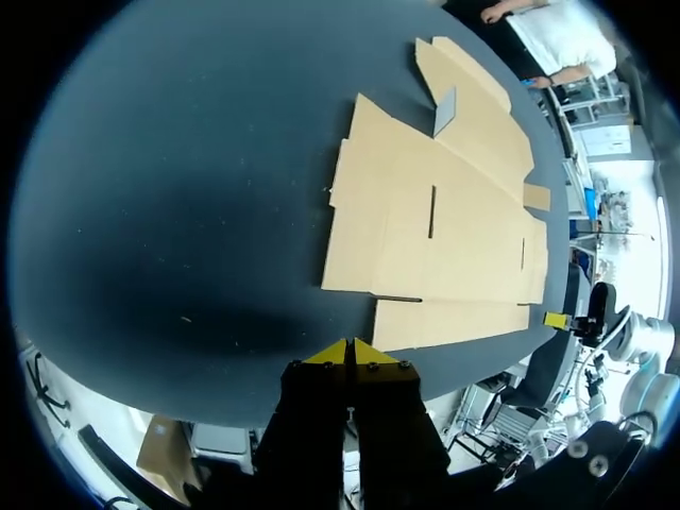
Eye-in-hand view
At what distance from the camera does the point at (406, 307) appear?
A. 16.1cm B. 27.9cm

A. 16.1cm

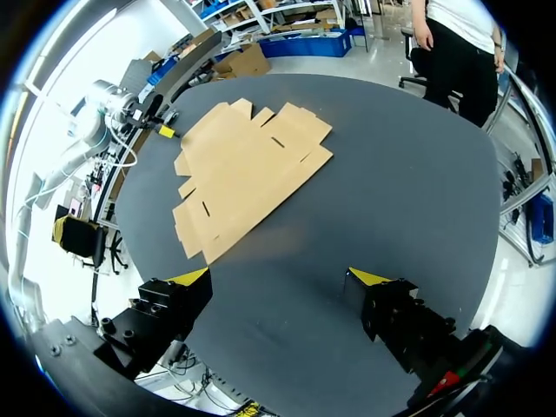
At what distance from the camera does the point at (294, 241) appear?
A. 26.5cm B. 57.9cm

A. 26.5cm

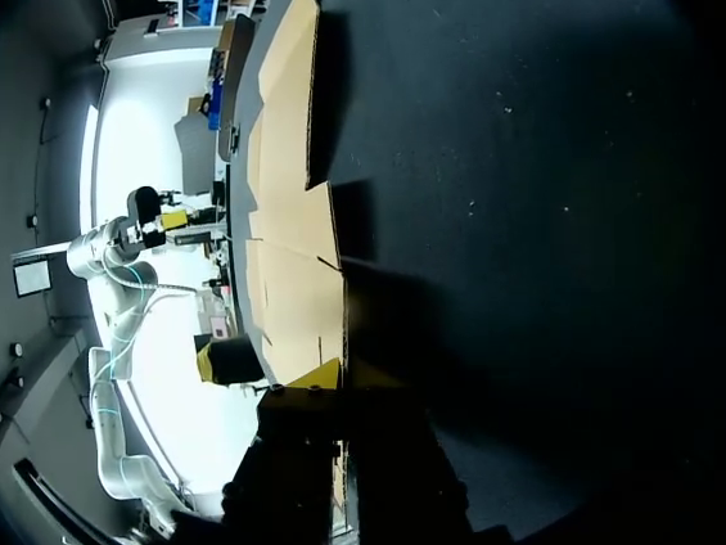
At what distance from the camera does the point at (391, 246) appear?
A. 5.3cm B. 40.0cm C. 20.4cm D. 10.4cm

D. 10.4cm

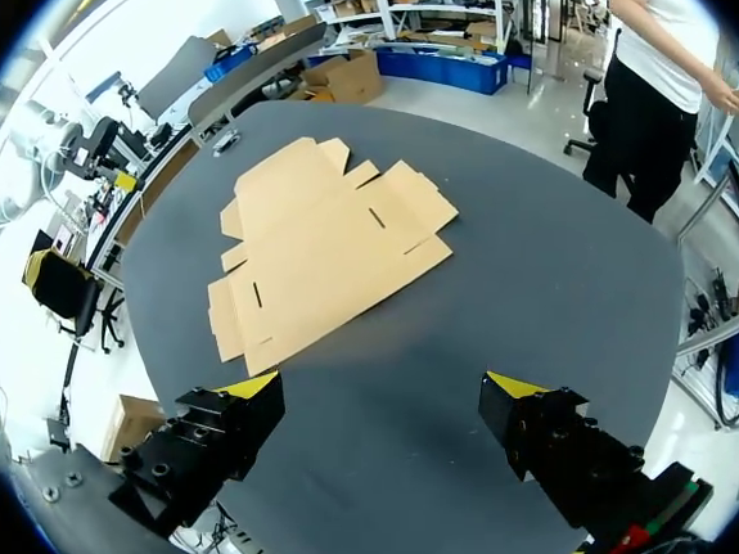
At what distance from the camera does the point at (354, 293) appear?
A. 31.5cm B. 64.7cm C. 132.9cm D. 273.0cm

A. 31.5cm

